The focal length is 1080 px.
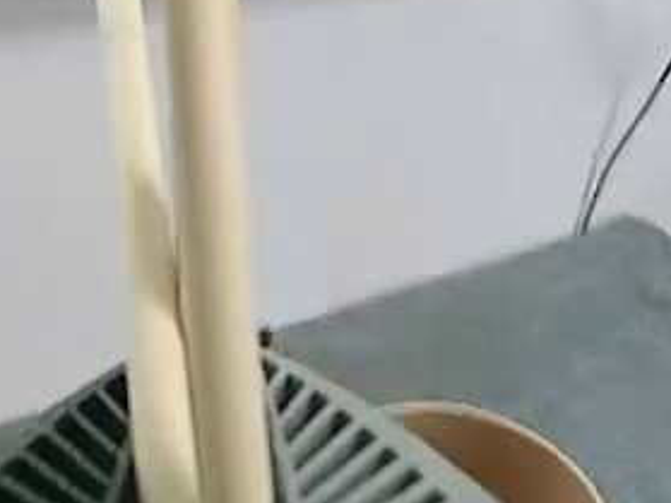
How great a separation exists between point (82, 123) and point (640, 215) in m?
0.465

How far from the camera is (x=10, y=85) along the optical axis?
1.539 feet

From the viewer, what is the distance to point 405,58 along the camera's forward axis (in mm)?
606

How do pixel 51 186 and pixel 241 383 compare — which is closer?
pixel 241 383

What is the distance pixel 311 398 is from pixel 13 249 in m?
0.421

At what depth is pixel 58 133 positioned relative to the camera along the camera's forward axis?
0.496 metres

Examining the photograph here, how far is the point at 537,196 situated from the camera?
739mm

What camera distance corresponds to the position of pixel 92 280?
548 mm

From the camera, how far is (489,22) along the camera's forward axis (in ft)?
2.073

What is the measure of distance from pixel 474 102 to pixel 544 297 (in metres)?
0.139

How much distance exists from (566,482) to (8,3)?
303 mm

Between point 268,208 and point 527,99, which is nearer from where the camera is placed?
point 268,208

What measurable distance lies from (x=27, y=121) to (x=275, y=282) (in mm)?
195

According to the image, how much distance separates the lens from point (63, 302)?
0.543 m

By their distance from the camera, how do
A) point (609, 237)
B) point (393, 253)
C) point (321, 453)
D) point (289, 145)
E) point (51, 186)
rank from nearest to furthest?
1. point (321, 453)
2. point (51, 186)
3. point (289, 145)
4. point (393, 253)
5. point (609, 237)

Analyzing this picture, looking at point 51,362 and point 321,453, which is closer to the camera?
point 321,453

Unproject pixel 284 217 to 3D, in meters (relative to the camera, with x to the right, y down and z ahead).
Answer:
(-0.028, -0.019, 0.609)

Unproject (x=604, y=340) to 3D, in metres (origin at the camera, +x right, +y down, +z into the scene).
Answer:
(0.161, 0.053, 0.674)

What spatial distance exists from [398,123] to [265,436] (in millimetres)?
524

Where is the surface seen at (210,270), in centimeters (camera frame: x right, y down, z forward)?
(-1.3, 0.2, 11.2)

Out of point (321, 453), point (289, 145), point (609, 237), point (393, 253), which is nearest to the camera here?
point (321, 453)

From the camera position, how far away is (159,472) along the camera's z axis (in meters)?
0.110

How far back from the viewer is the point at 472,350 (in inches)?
25.67
